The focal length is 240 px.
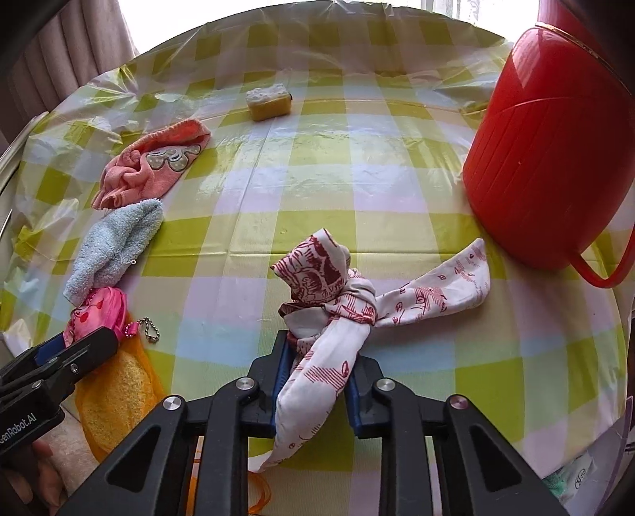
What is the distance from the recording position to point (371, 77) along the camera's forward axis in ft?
0.99

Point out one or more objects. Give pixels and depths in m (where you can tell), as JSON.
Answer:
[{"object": "green checked plastic cover", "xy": [357, 178], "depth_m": 0.187}, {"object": "red plastic bucket", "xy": [548, 151]}]

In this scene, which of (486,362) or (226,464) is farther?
(486,362)

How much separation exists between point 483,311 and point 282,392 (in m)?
0.13

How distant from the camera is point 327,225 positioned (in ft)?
0.55

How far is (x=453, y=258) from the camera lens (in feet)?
0.44

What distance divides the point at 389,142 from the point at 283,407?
238mm

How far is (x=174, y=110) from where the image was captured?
300 millimetres

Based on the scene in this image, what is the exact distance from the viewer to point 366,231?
16.1cm

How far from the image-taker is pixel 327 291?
0.10 metres

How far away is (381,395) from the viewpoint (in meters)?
0.07

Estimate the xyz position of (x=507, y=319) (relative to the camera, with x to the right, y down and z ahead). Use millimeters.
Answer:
(127, 30, 121)

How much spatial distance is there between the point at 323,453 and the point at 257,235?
14.3 centimetres

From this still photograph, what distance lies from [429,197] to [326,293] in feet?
0.43

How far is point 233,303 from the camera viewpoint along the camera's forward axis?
0.14 meters

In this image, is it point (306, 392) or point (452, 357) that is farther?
point (452, 357)

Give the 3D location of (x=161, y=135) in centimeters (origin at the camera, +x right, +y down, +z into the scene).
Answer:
(-16.4, -14.9, 19.6)

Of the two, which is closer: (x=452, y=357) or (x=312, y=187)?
(x=452, y=357)
